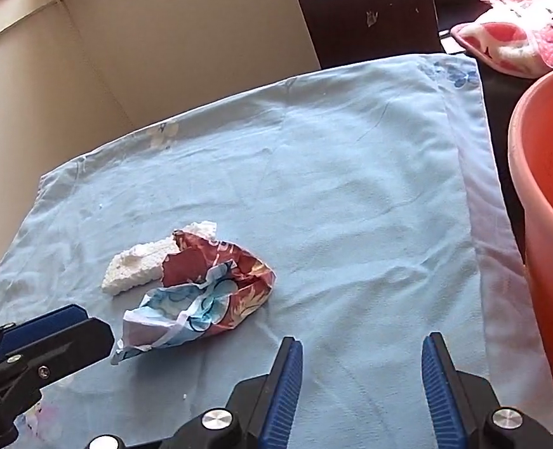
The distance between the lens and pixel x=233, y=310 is 20.1 centimeters.
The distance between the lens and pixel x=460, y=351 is 13.2 centimeters.
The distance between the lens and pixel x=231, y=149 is 34.7 centimeters.
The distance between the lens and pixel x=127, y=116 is 151.6 centimeters.
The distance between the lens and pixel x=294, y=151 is 30.2 centimeters.
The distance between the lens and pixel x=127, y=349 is 19.5 centimeters.
